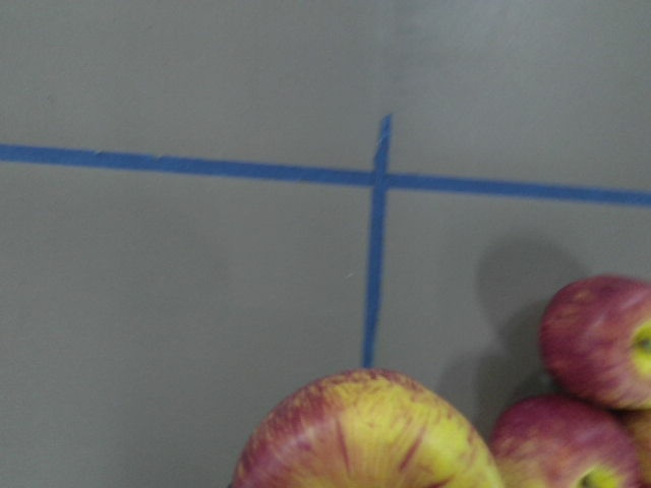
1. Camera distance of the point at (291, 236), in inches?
Estimated at 11.3 inches.
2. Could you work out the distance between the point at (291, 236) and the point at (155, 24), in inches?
Somewhere around 5.9 inches.
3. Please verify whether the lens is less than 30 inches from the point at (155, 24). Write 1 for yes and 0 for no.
1
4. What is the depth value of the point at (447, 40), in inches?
The camera is 12.0 inches from the point at (447, 40).
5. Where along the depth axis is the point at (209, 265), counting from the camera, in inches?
Roughly 11.0 inches.
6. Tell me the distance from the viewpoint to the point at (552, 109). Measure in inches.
About 12.3 inches from the camera.
